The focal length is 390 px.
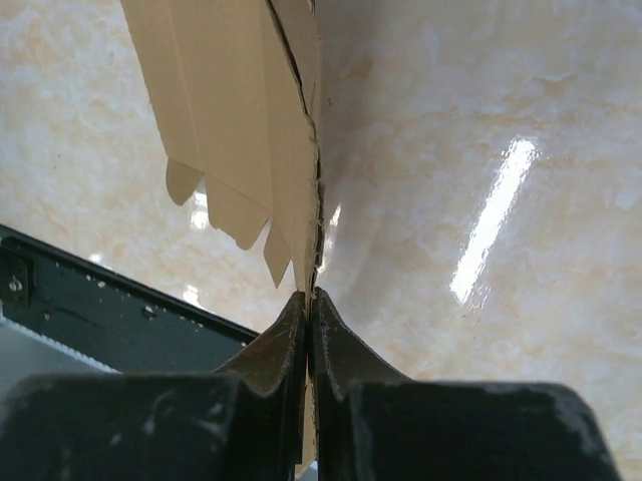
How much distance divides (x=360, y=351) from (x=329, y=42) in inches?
11.26

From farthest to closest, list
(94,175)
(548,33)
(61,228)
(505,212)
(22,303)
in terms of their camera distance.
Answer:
(22,303) > (61,228) > (94,175) > (505,212) > (548,33)

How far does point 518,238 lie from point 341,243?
0.148m

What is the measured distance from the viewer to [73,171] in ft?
1.363

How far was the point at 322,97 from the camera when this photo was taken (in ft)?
1.062

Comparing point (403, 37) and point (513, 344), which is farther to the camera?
point (513, 344)

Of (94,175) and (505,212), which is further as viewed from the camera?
(94,175)

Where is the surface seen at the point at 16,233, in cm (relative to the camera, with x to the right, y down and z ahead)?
(-36.7, -1.2, 46.8)

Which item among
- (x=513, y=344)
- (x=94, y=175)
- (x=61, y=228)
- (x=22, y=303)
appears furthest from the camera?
(x=22, y=303)

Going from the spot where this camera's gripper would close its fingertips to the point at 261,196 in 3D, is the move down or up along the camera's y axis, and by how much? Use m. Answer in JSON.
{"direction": "up", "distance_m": 0.059}

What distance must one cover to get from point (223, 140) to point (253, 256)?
0.124 m

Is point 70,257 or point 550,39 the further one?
point 70,257

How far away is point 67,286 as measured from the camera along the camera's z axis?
1.538 feet

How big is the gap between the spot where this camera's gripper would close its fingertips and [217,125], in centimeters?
20.6

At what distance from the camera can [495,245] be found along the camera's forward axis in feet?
1.072

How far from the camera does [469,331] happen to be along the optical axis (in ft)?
1.171

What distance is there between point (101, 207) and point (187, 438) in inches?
17.90

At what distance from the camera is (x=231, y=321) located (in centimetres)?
42.5

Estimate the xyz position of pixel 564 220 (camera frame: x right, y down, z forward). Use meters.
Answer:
(0.192, -0.018, 0.307)

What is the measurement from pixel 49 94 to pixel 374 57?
32.7 centimetres

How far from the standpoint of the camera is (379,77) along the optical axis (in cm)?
30.8

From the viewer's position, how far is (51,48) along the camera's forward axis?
37.4 centimetres

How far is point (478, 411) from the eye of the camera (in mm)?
32

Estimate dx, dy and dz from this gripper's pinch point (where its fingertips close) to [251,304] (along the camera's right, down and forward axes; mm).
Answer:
(-69, 43, 261)

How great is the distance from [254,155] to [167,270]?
196 millimetres

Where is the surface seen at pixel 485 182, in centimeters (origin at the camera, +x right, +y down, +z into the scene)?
(13.1, -4.9, 31.3)

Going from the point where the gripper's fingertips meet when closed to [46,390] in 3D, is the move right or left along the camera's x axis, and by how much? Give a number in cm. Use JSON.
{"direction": "left", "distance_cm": 1.9}
